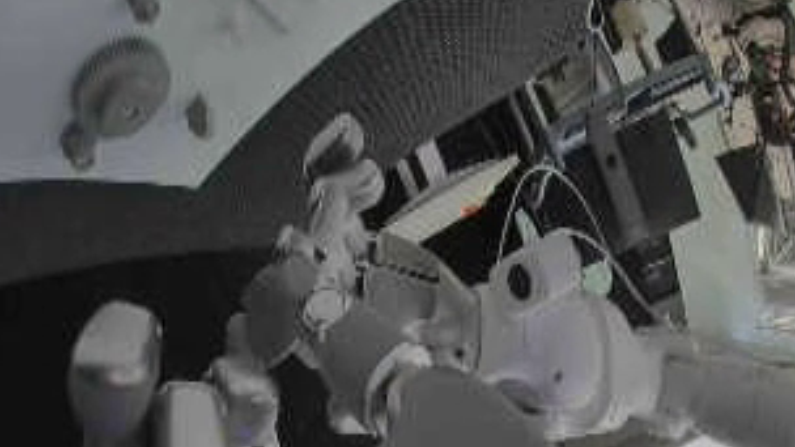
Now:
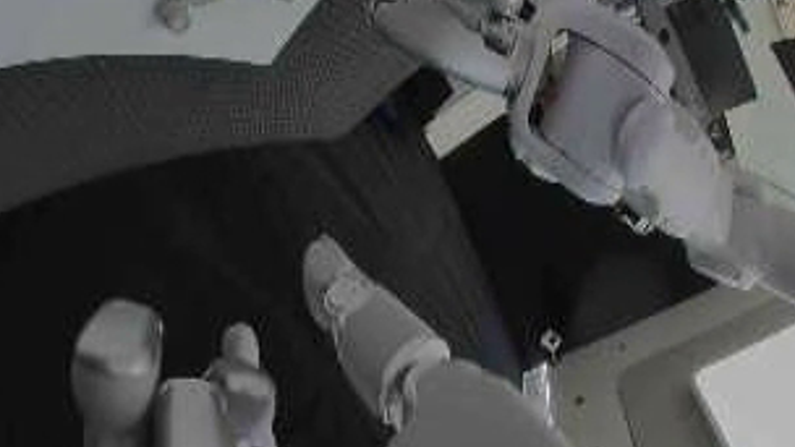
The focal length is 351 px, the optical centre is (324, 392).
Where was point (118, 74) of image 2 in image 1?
[25, 199]
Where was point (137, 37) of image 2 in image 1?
[40, 169]
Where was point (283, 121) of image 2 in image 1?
[212, 236]
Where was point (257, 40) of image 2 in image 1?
[175, 169]
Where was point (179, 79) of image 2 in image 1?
[91, 203]
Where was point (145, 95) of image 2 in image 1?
[55, 217]
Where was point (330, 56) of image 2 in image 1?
[260, 180]
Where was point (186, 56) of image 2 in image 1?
[98, 183]
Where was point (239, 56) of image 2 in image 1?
[156, 183]
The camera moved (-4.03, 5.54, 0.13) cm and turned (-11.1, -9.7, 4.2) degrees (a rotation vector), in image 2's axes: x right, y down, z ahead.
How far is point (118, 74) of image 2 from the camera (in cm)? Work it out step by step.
In image 1: (25, 199)
Lens distortion: too large to triangulate
Depth by eye ≈ 19.3 cm
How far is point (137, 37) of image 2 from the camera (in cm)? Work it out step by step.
In image 1: (40, 169)
Lens distortion: too large to triangulate
Depth by eye ≈ 17.2 cm
